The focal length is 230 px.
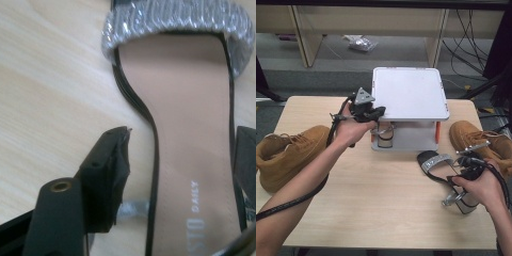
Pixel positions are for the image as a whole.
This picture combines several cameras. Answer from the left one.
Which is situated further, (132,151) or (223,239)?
(132,151)

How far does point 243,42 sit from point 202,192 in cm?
9.1

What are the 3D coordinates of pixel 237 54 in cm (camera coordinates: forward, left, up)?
(14.3, -7.1, 4.8)

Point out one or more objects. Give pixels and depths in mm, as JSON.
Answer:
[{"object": "insole", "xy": [191, 160], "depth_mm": 128}]

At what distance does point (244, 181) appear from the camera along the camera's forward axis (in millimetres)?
85

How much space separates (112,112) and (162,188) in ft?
0.251

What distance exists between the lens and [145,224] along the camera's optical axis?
0.530 ft

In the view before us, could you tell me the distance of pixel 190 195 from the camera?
0.393 ft

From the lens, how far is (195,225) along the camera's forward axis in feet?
0.371

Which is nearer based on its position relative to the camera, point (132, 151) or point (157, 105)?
point (157, 105)

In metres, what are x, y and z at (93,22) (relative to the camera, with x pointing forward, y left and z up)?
(0.194, 0.027, 0.086)

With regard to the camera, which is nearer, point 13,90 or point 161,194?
point 161,194

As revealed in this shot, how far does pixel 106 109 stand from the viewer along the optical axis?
0.180 m

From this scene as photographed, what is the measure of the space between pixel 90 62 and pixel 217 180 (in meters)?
0.131

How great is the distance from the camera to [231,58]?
0.149m

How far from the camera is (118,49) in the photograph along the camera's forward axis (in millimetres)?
159

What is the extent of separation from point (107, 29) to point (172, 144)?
86mm

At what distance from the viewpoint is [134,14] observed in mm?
144
